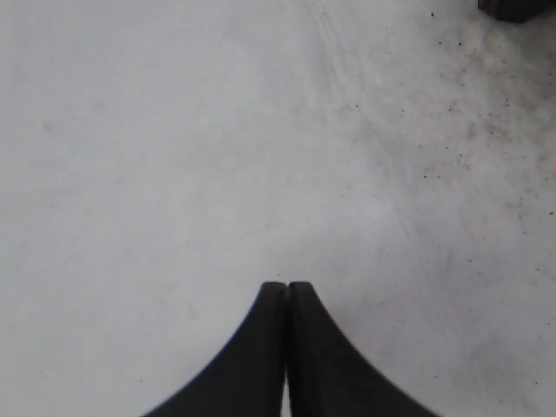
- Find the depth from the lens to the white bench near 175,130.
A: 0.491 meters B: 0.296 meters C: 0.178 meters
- B
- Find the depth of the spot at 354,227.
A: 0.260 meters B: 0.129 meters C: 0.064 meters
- A
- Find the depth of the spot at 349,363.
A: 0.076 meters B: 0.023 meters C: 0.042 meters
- A
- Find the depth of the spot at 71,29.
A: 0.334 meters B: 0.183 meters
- A
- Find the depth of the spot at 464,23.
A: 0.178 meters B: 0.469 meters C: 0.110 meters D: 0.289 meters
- D
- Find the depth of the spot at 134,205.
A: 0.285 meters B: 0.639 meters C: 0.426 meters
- A
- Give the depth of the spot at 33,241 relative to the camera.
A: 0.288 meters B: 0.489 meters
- A
